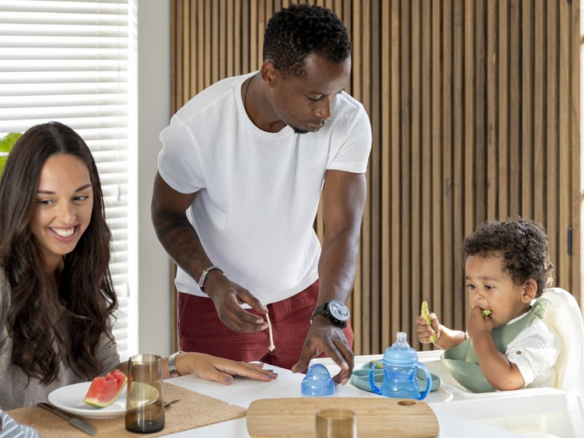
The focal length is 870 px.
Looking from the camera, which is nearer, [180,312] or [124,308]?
[180,312]

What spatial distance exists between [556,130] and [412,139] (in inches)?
24.8

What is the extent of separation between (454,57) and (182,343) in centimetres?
171

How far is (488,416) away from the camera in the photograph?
2266 millimetres

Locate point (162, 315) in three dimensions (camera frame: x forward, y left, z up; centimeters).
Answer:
(478, 71, -53)

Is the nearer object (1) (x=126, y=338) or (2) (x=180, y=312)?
(2) (x=180, y=312)

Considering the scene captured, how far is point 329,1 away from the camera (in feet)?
13.3

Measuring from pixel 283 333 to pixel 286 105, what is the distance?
734 mm

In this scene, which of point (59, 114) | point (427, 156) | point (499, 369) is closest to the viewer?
point (499, 369)

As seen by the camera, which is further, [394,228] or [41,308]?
[394,228]

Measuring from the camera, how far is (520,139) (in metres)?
3.50

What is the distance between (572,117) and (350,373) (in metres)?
1.73

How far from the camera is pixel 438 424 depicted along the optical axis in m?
1.74

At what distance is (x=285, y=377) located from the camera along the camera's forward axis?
2149 mm

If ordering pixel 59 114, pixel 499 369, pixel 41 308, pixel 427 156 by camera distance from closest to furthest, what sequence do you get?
pixel 41 308 → pixel 499 369 → pixel 427 156 → pixel 59 114

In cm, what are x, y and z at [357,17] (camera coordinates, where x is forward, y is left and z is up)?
(393, -30, 91)

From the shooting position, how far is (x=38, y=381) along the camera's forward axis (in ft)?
6.73

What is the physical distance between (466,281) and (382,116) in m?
1.24

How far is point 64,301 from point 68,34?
2595 millimetres

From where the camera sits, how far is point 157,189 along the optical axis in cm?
268

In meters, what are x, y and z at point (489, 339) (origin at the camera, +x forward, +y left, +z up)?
(2.62, -0.59, -0.36)

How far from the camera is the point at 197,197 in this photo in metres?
2.73

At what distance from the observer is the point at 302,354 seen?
6.77 feet
